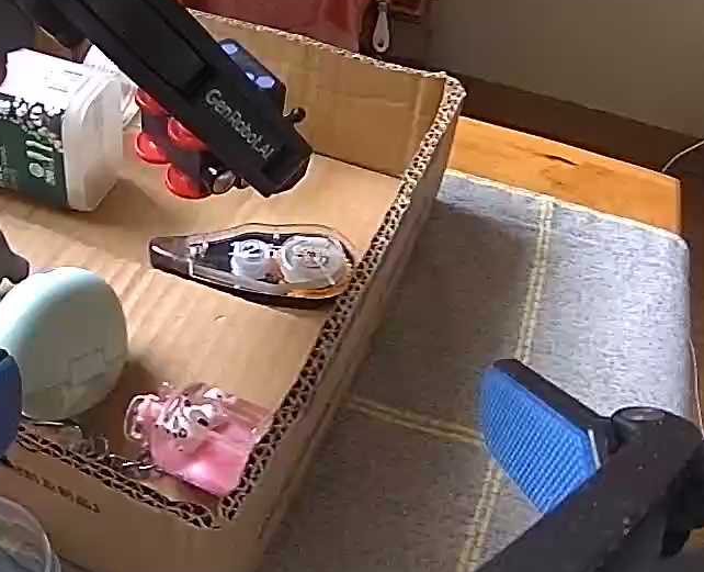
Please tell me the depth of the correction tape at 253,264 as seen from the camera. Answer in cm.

Approximately 33.7 centimetres.

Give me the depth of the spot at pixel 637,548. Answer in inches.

Approximately 2.9 inches.

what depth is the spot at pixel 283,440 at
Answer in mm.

Approximately 228 millimetres.

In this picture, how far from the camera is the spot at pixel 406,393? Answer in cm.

Approximately 33.1 centimetres.

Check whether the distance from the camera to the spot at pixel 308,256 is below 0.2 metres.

No.

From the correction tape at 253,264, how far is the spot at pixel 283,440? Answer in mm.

Approximately 122 millimetres.

